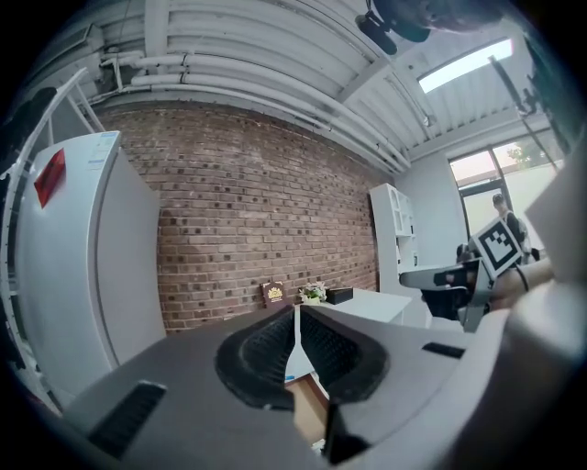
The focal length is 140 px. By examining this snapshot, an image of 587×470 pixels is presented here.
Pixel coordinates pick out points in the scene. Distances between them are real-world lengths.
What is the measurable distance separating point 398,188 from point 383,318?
258.1cm

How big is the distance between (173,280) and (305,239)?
3.254 feet

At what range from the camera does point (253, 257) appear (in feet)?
3.02

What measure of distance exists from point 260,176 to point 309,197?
46.6 cm

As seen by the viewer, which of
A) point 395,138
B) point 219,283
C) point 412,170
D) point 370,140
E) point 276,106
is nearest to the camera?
point 219,283

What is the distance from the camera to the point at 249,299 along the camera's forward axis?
0.86 metres

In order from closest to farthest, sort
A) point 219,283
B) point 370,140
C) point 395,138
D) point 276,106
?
point 219,283 → point 276,106 → point 370,140 → point 395,138

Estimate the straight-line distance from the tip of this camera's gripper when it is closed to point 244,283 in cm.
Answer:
87.7

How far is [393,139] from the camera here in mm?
1822

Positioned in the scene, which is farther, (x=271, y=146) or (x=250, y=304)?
(x=271, y=146)

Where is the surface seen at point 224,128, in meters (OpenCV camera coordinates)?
(-0.608, -0.901, 0.912)

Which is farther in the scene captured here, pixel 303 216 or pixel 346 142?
pixel 346 142

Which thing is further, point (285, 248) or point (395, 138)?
point (395, 138)

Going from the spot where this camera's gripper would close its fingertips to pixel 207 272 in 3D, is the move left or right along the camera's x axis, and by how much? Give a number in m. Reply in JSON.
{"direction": "left", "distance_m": 0.563}

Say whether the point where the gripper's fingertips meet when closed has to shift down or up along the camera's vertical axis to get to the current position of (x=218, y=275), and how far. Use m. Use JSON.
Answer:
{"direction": "down", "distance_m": 0.209}

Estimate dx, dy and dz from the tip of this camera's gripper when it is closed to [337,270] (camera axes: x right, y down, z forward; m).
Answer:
(0.385, 0.292, 1.169)

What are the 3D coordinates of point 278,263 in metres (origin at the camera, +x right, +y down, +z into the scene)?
(-0.134, 0.217, 1.001)

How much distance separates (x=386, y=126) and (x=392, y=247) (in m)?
1.84

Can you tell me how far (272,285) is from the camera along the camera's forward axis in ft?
2.97

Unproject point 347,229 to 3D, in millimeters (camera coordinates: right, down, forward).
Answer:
(544, -61, 1424)

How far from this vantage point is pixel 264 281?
932mm

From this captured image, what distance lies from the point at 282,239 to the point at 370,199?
1447 millimetres

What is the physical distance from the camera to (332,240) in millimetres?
1295

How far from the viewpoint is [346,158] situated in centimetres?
164.5

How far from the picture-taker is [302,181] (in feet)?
3.99

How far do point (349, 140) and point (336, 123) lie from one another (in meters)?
0.36

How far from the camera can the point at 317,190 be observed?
129.3cm
